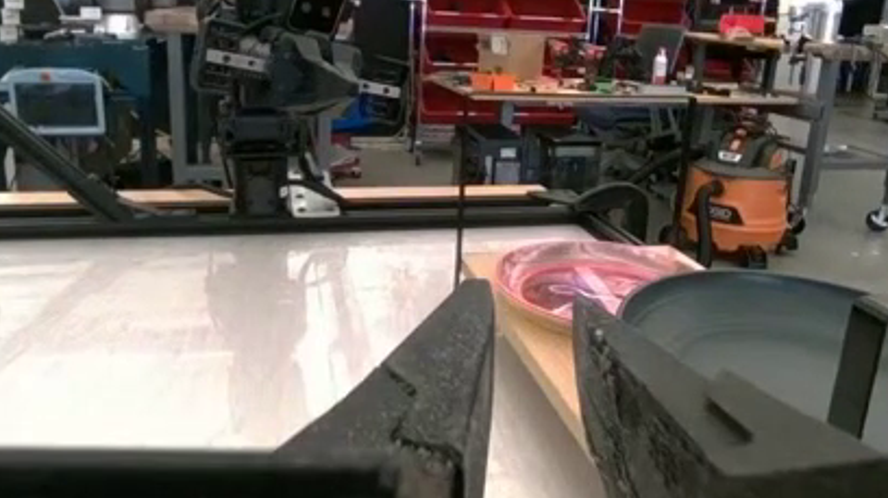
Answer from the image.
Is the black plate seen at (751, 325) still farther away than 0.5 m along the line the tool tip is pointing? nope
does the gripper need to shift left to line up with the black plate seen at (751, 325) nope
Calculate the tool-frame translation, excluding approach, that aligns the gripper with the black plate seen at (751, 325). 0.145 m right and 0.143 m down
